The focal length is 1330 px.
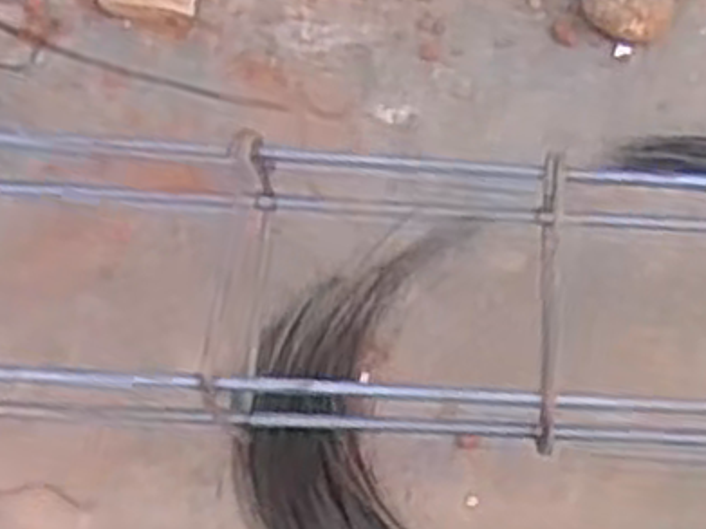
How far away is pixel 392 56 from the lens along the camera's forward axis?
0.982m

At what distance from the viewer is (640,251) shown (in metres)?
0.877

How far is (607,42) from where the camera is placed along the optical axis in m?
0.960

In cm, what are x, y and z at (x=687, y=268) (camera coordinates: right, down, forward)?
(22.4, 0.3, 86.7)

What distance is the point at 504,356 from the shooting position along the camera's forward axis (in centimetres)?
86.1

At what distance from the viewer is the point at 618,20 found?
93.4 cm

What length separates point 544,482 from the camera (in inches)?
32.38

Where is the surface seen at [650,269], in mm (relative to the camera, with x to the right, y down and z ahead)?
(200, 4, 873)

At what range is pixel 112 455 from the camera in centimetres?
86.8

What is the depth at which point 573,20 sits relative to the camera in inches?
38.15

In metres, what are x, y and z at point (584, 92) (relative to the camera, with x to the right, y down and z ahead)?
(0.169, -0.125, 0.953)

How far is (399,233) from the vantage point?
2.995ft
